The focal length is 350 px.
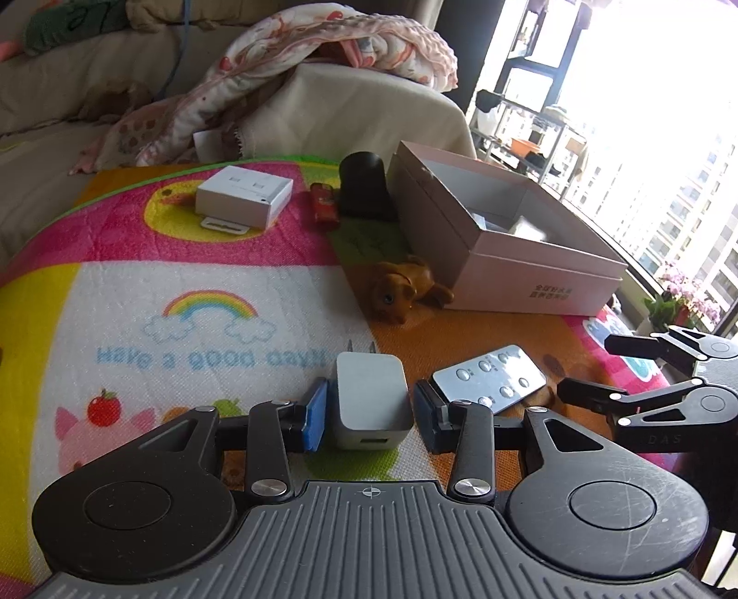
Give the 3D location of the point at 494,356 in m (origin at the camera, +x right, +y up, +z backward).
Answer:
(0.080, -0.034, -0.212)

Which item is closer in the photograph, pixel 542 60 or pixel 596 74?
pixel 596 74

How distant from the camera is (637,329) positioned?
4.525 feet

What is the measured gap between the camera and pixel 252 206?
0.826 feet

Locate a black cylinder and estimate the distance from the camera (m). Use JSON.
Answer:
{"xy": [362, 184], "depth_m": 0.321}

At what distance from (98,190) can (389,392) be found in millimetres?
358

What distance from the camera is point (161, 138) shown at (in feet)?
1.209

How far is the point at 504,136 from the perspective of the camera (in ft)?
7.630

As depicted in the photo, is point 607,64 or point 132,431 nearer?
point 132,431

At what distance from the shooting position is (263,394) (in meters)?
0.156

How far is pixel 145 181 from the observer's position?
0.925ft

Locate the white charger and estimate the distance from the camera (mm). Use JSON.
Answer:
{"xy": [371, 392], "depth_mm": 137}

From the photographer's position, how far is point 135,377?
136 mm

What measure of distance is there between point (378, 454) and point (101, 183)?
0.388m

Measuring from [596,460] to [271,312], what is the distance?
7.13 inches

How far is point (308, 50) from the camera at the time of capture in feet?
1.189

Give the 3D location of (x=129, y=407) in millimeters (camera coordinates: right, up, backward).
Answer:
(-110, -47, -124)

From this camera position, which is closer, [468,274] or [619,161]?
[468,274]
